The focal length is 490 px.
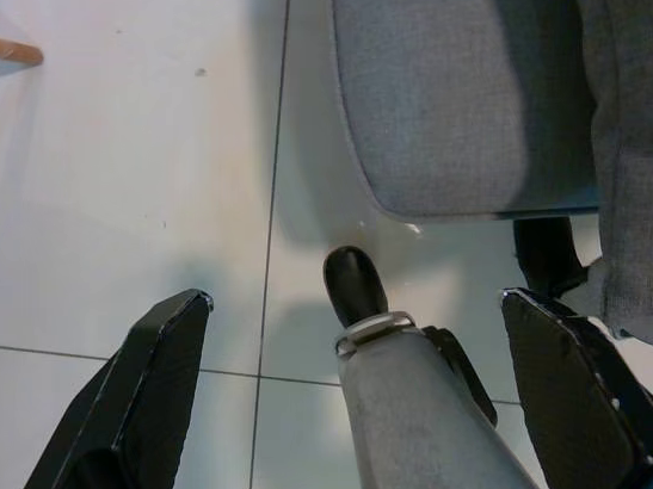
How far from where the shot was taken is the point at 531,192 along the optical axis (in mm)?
253

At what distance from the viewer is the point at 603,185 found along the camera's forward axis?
9.33 inches

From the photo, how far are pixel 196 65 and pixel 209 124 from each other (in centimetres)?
7.3

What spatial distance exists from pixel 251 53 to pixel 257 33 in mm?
23

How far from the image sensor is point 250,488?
71.2 cm

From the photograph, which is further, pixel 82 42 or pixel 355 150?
pixel 82 42

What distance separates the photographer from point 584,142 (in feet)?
0.801

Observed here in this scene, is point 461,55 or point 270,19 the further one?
point 270,19

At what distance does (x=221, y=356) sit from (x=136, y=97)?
1.175ft

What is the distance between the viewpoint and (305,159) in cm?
62.5

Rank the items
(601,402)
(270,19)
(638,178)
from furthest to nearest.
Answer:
(270,19)
(638,178)
(601,402)

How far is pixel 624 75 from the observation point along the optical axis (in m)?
0.215

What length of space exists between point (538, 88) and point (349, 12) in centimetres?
10.7

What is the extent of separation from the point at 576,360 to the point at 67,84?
69.0cm

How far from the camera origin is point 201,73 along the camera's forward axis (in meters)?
0.611

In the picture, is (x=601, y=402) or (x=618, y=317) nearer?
(x=601, y=402)

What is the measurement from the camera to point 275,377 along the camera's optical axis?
0.670 meters

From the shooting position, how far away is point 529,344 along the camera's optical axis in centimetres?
9.8

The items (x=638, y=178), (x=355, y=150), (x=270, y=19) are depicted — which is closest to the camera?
(x=638, y=178)

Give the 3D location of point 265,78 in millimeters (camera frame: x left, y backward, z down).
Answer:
(76, -609, -206)

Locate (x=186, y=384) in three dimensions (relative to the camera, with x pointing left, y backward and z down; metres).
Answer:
(0.027, -0.095, 0.028)

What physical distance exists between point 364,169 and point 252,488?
60.6 cm

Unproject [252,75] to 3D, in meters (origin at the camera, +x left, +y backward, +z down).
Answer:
(0.092, -0.609, -0.209)
